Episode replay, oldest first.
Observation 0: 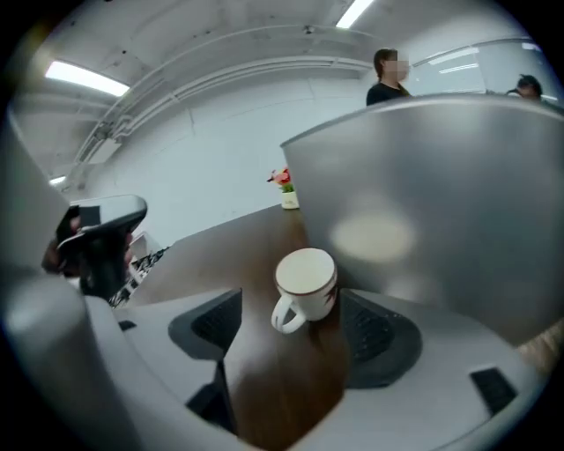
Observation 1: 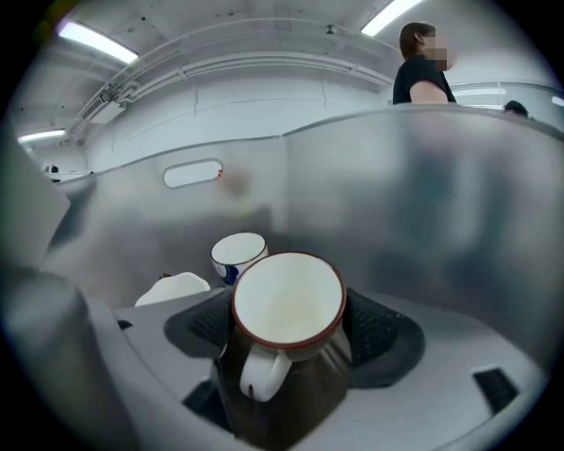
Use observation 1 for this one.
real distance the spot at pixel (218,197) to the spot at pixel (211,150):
8 in
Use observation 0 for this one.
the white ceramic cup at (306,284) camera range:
5 in
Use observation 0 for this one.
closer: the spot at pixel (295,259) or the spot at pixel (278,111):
The spot at pixel (295,259)
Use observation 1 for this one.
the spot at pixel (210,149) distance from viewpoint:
17 in
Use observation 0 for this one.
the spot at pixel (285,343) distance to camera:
6 in
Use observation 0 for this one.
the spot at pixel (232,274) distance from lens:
12 in
